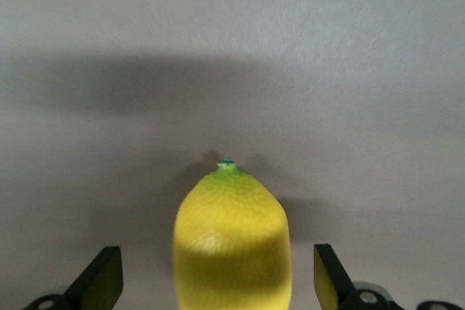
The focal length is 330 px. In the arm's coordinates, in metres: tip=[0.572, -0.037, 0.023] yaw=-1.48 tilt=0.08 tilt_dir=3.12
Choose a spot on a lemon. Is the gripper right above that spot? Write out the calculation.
Lemon: pixel (231, 242)
Where the gripper would land: (218, 248)
Gap right in the picture ≈ 0.008 m
Gap up in the picture ≈ 0.018 m
Picture right, in the arm's axes = (cos(yaw), sin(yaw)) = (cos(-1.48), sin(-1.48)) = (0.091, -0.996)
Picture up, in the arm's axes = (-sin(yaw), cos(yaw)) = (0.996, 0.091)
Move = gap right · picture right + gap up · picture up = 0.008 · (0.091, -0.996) + 0.018 · (0.996, 0.091) = (0.019, -0.006) m
Target = tip + move = (0.572, -0.037) + (0.019, -0.006) = (0.591, -0.043) m
Length of the move = √(0.019² + (-0.006)²) = 0.01992 m
Lined up (within 0.02 m)? 0.01992 < 0.02, so yes
